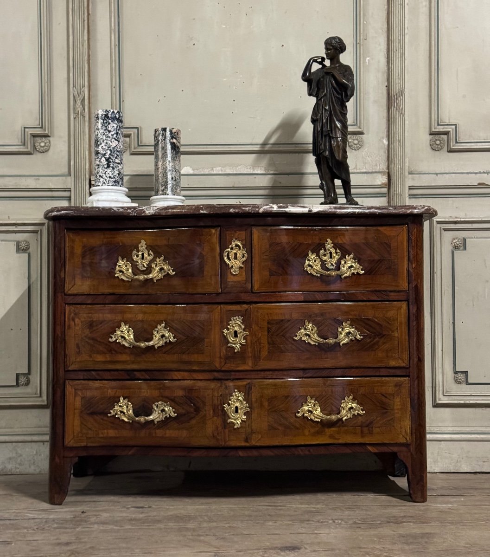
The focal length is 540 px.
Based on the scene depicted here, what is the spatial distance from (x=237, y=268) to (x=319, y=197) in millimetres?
678

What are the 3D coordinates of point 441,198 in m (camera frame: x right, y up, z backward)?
(0.74, 0.30, -2.04)

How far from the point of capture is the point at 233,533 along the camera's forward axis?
1409 millimetres

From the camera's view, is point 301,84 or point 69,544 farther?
point 301,84

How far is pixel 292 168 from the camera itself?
207 centimetres

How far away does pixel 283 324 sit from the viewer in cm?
153

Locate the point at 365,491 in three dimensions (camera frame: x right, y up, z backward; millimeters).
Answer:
(380, -675, -1718)

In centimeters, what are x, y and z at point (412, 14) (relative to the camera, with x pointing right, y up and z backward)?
(64, 100, -206)

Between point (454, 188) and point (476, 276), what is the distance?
1.12 feet

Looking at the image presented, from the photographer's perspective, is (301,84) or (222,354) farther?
(301,84)

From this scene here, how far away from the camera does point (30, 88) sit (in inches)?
81.1

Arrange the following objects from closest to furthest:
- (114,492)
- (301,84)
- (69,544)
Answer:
1. (69,544)
2. (114,492)
3. (301,84)

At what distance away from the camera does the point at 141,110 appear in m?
2.07

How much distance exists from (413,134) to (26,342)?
5.45 ft

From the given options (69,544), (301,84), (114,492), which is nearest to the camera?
(69,544)

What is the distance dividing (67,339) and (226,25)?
132 cm

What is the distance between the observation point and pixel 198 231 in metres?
1.53

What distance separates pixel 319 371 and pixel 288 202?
0.77 m

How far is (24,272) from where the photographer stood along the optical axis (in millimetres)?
2045

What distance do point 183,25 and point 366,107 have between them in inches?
30.1

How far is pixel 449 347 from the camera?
6.68 feet

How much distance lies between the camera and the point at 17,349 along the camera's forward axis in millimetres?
2035

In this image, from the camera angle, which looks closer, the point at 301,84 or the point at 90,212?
the point at 90,212
